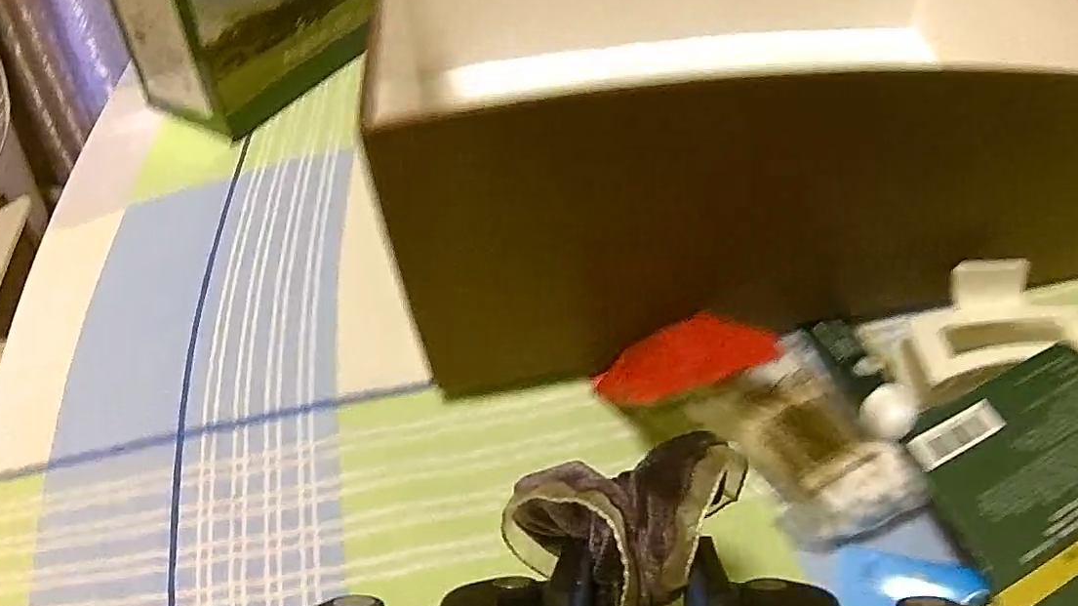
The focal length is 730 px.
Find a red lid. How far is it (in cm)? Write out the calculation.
Pixel: (687, 360)
Edge pixels: (597, 393), (760, 329)
Span in pixels = √((760 - 597)² + (393 - 329)²) = 175 px
Physical span ≈ 5.6 cm
Depth = focal length × physical span / span in pixels = 730 × 5.6 / 175 = 23.4 cm
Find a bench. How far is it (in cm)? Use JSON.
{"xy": [170, 360], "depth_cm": 27.5}
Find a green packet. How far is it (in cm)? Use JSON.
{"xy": [1058, 497], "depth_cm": 21.2}
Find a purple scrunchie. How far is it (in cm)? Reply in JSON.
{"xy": [628, 526], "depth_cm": 13.2}
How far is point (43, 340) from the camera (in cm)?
27.8
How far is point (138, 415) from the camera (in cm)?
25.7
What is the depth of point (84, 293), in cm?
29.7
